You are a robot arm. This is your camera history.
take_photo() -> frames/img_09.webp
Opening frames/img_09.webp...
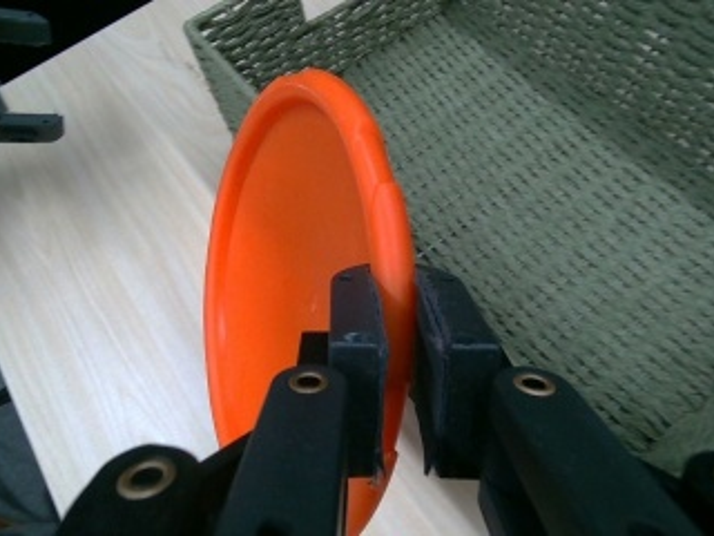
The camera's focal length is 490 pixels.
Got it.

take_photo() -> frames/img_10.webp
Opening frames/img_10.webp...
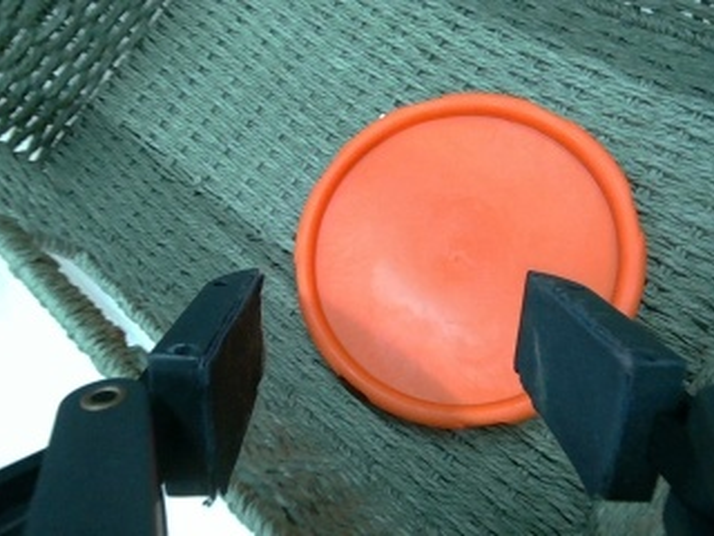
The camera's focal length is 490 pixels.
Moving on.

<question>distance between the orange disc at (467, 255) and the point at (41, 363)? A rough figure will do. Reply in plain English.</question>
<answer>The orange disc at (467, 255) and the point at (41, 363) are 263 mm apart.</answer>
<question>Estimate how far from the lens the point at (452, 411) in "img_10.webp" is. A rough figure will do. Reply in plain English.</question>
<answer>The photo places the point at (452, 411) in "img_10.webp" at a depth of 201 mm.</answer>
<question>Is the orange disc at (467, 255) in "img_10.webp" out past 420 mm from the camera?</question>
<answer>No</answer>
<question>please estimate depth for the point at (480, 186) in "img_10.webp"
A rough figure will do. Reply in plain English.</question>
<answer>The z-distance from the camera to the point at (480, 186) in "img_10.webp" is 226 mm.</answer>
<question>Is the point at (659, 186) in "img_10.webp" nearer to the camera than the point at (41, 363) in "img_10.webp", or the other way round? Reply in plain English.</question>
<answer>Looking at the point at (41, 363) in "img_10.webp" and the point at (659, 186) in "img_10.webp", what sits nearer the lens is the point at (659, 186) in "img_10.webp".</answer>
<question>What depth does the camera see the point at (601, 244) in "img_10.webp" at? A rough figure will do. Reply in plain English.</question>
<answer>The range from the camera to the point at (601, 244) in "img_10.webp" is 206 mm.</answer>
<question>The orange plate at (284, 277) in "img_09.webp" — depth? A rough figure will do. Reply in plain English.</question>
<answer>The range from the camera to the orange plate at (284, 277) in "img_09.webp" is 217 mm.</answer>
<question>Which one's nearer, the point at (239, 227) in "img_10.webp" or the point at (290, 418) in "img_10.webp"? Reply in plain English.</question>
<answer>Of the point at (290, 418) in "img_10.webp" and the point at (239, 227) in "img_10.webp", the one nearer the lens is the point at (290, 418) in "img_10.webp".</answer>
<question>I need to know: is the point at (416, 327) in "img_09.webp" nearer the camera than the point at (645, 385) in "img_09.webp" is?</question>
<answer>Yes</answer>
